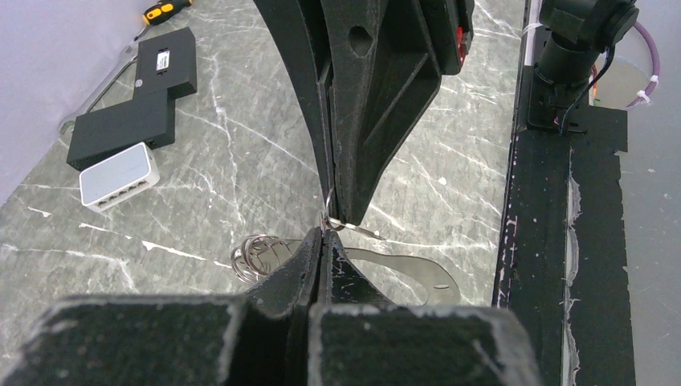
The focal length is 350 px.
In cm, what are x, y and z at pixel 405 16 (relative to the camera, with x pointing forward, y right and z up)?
(12.5, 2.4, 6.5)

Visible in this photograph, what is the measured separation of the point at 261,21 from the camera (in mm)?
658

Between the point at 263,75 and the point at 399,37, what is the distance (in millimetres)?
491

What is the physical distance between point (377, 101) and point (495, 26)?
1.733ft

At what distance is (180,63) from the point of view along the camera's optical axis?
594 mm

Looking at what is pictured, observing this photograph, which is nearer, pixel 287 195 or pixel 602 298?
pixel 602 298

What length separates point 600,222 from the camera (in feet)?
1.214

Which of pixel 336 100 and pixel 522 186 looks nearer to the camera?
pixel 336 100

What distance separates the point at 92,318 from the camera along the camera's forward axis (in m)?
0.033

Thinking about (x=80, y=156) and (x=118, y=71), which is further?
(x=118, y=71)

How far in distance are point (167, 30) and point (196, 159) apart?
359mm

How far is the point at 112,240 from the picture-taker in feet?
1.521

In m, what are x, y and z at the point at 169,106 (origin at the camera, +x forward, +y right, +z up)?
(0.550, -0.272, 0.141)

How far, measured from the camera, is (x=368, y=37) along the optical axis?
0.363ft

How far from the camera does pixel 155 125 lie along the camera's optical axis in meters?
0.524

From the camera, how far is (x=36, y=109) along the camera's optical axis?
55.7 cm

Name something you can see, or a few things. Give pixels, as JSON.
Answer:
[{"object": "keyring", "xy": [328, 207]}, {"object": "small flat silvery key", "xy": [362, 232]}]

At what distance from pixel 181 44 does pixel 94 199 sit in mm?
318
